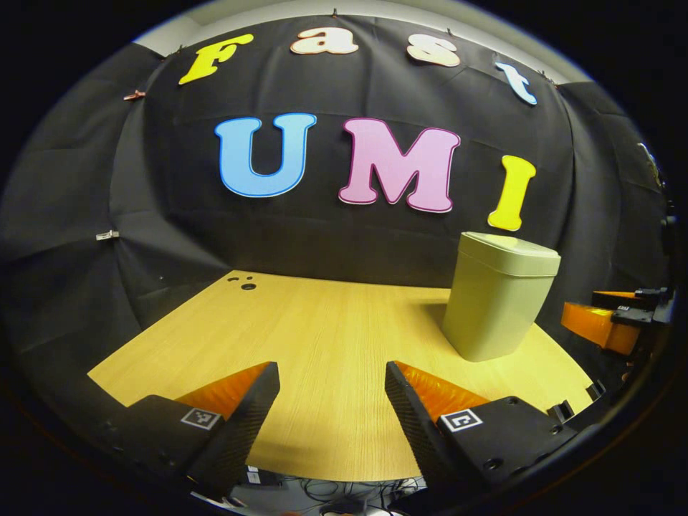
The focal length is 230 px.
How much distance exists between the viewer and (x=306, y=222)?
73.7 centimetres

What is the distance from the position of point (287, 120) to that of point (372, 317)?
72.4 centimetres

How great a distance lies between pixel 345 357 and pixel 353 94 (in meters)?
0.824

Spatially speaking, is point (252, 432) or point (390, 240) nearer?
point (252, 432)

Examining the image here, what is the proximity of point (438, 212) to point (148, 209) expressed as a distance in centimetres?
103.8

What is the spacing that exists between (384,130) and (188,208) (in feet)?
2.462

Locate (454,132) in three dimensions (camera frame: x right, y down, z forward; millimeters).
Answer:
(351, -450, 562)

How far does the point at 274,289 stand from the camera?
0.733 metres

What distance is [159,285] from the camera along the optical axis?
68.2 centimetres

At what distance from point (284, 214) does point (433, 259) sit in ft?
1.747

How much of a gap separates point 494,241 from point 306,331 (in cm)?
47.7

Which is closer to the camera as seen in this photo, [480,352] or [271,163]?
[480,352]

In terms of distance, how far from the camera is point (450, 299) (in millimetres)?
534

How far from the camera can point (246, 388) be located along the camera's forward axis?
0.100m

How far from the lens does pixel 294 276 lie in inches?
33.22

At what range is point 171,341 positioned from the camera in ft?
1.278

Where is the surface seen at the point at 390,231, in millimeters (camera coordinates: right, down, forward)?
(153, -97, 731)

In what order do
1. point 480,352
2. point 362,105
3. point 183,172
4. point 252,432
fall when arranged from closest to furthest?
point 252,432
point 480,352
point 362,105
point 183,172

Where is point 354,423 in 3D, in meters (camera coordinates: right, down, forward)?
(0.021, 0.291, 0.268)

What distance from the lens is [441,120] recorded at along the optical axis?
552mm

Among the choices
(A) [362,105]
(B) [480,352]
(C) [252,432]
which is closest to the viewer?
(C) [252,432]

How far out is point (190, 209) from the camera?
0.704m

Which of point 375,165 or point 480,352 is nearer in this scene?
point 480,352
